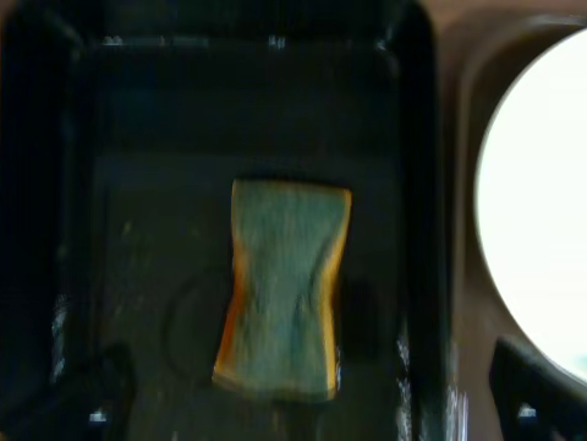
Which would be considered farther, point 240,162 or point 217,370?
point 240,162

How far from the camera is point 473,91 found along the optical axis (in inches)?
7.93

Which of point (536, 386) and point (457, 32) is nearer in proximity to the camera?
point (536, 386)

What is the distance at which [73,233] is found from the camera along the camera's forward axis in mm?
205

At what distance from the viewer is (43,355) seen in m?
0.199

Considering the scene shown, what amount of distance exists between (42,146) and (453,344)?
22.1cm

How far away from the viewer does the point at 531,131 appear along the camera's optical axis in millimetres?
197

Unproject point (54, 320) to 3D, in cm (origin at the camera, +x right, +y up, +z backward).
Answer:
(-11.7, -4.9, -20.1)

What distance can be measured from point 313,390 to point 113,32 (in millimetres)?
201

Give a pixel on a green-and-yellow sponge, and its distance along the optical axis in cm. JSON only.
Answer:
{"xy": [284, 288], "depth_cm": 17.3}

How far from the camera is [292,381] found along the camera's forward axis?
172 millimetres

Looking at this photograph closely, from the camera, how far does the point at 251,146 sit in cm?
20.5

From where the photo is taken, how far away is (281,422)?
19.5 centimetres

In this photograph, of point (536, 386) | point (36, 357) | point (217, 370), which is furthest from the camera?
point (36, 357)

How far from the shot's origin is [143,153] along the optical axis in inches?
8.13

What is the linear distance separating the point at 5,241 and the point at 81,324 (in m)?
0.051

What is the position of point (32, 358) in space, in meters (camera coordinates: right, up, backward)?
(-0.124, -0.066, -0.195)

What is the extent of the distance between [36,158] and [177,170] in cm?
6.5
